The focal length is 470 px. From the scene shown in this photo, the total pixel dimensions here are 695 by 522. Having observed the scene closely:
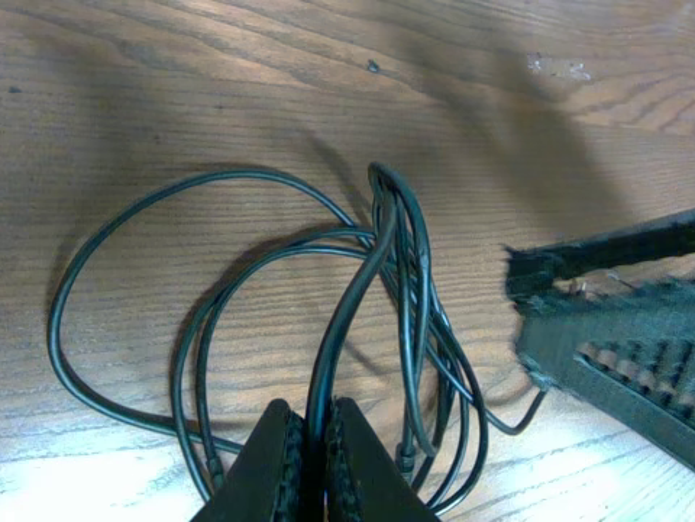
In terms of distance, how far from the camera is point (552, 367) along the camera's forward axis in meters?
0.13

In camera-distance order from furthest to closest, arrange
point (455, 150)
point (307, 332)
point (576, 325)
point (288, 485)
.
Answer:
1. point (455, 150)
2. point (307, 332)
3. point (576, 325)
4. point (288, 485)

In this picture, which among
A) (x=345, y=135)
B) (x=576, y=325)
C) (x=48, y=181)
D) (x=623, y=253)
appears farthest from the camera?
(x=345, y=135)

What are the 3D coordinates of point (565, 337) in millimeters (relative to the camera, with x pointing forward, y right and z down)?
(124, 55, 19)

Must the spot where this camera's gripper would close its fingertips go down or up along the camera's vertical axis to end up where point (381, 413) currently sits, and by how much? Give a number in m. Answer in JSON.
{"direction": "down", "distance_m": 0.052}

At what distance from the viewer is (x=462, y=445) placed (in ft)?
0.95

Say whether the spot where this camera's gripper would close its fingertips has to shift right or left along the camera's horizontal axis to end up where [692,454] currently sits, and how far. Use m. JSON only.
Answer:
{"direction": "right", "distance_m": 0.090}

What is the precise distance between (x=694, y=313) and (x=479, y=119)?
0.26 m

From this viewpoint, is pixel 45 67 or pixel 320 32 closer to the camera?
pixel 45 67

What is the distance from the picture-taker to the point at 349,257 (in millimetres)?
268

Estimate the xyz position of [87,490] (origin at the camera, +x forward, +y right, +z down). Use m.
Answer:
(0.184, -0.107, 0.094)

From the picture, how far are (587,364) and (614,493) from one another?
1.046 ft

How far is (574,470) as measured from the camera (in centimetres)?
34.7

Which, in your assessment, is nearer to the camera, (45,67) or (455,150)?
(45,67)

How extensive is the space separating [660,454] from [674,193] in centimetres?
24.5

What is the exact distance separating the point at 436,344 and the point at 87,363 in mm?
188

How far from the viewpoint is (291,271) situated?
0.25 meters

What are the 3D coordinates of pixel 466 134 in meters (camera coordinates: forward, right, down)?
(0.335, 0.082, -0.089)

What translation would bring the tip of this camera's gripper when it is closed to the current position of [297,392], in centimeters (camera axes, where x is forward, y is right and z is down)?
(14.6, -1.8, 3.3)

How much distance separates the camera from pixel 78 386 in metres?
0.19

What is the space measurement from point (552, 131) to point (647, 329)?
1.026 feet

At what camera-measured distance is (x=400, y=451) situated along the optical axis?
10.36 inches

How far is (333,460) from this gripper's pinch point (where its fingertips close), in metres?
0.02

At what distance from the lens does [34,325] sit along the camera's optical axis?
0.18 meters

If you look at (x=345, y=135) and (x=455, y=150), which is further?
(x=455, y=150)

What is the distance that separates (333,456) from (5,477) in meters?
0.17

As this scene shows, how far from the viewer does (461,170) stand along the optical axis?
327 mm
